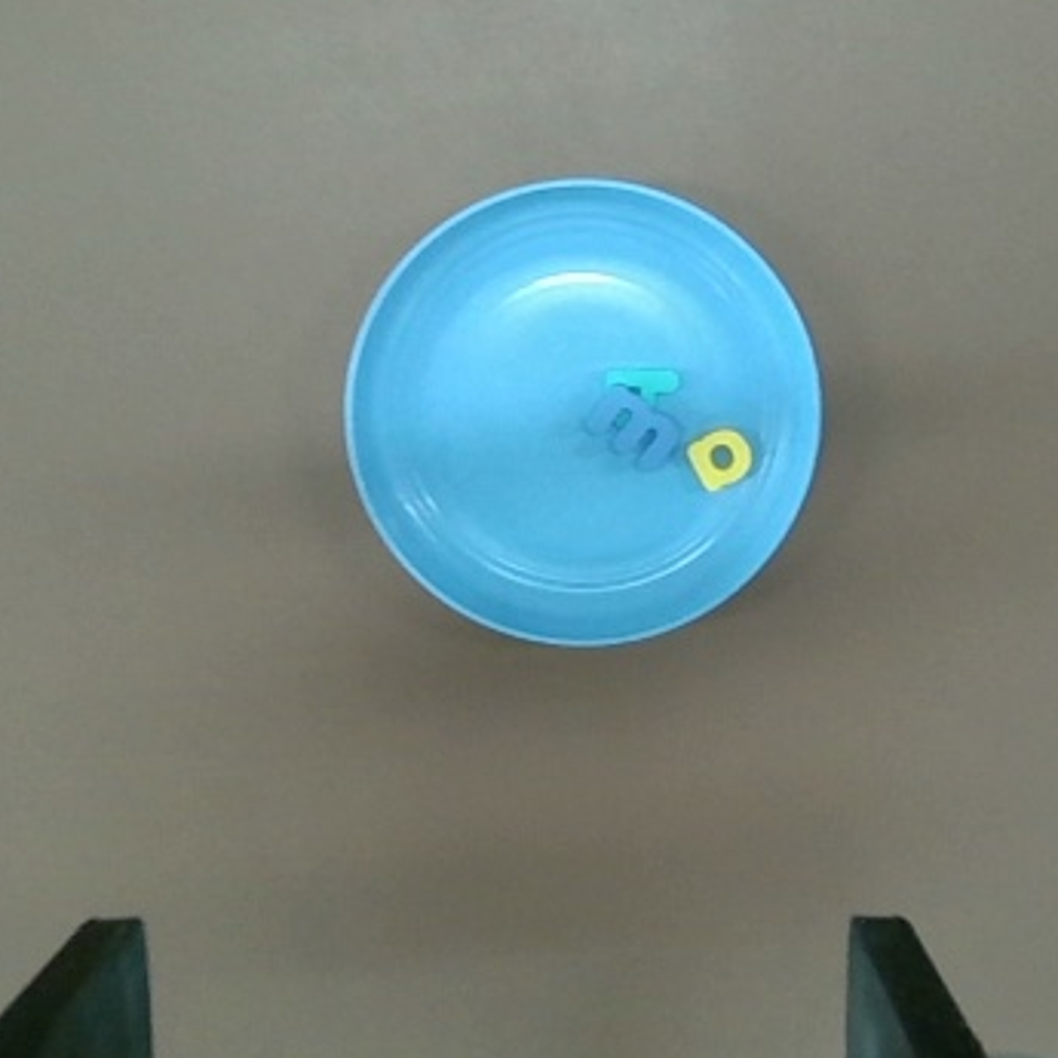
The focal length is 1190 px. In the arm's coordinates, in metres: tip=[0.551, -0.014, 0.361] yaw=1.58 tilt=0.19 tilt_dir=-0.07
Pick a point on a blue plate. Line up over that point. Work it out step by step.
Blue plate: at (584, 397)
Going straight down, the gripper lands at: (564, 412)
Offset right in the image ≈ 0.009 m
Offset up in the image ≈ 0.007 m
Image right, in the arm's axes = (cos(yaw), sin(yaw)) = (cos(1.58), sin(1.58)) = (-0.009, 1.000)
Image up, in the arm's axes = (-sin(yaw), cos(yaw)) = (-1.000, -0.009)
Move = offset right × image right + offset up × image up = 0.009 × (-0.009, 1.000) + 0.007 × (-1.000, -0.009) = (-0.007, 0.009) m
Goal = tip + move = (0.551, -0.014) + (-0.007, 0.009) = (0.544, -0.005) m
Length of the move = √((-0.007)² + 0.009²) = 0.011 m
Lined up to begin with (within 0.02 m)? 0.011 < 0.02, so yes
